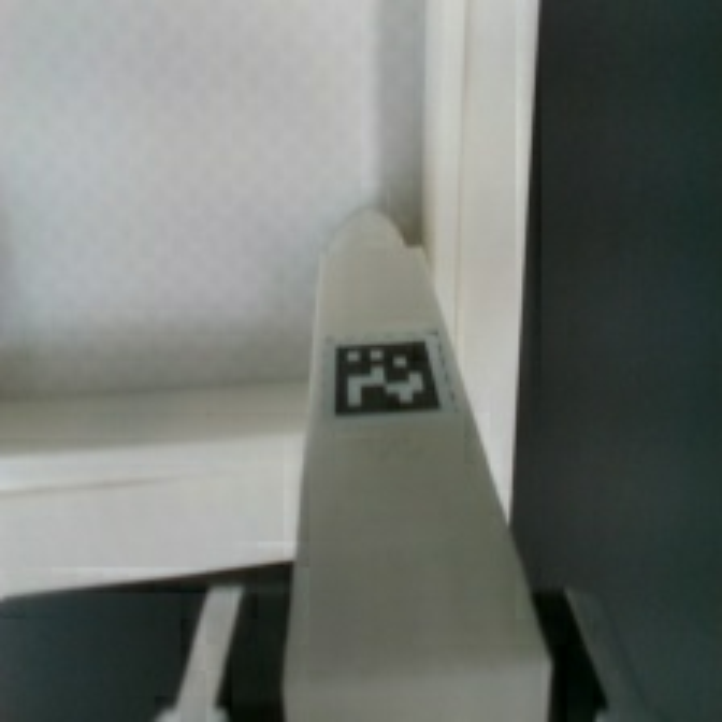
**Question:** camera to the spot at pixel <233, 394> distance pls
No need to be exact.
**Answer:** About 185 mm

**Question:** Does the spot at pixel <562, 282> appear deeper in the image than the spot at pixel <307, 30>? Yes or no?
**Answer:** Yes

**Question:** What's the camera's distance to the spot at pixel <256, 514>? No need to be exact.
**Answer:** About 171 mm

**Question:** How far is the spot at pixel <346, 107> from where the picture was taken? No need to be exact.
**Answer:** About 174 mm

**Question:** Determine whether the spot at pixel <401, 130> is located at a distance greater than 260 mm from the camera. Yes or no?
**Answer:** No

